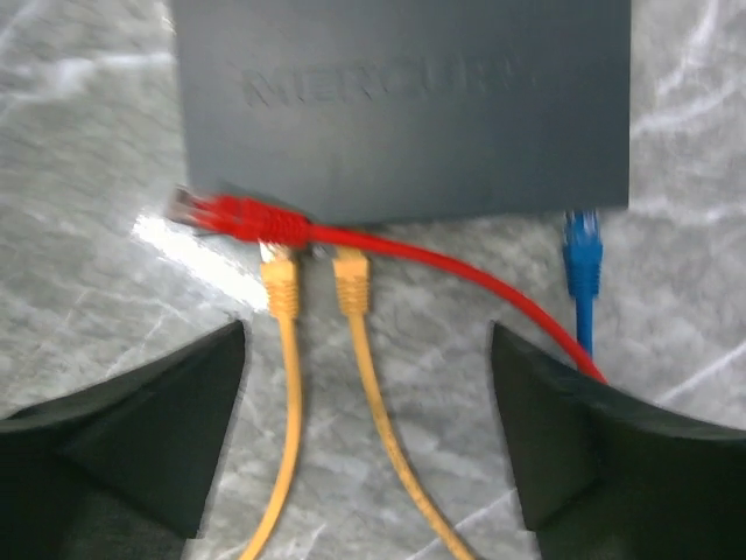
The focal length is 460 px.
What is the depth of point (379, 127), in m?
0.161
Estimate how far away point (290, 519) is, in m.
0.210
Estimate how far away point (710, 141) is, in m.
0.186
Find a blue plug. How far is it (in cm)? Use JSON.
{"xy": [584, 247], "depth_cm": 17.5}
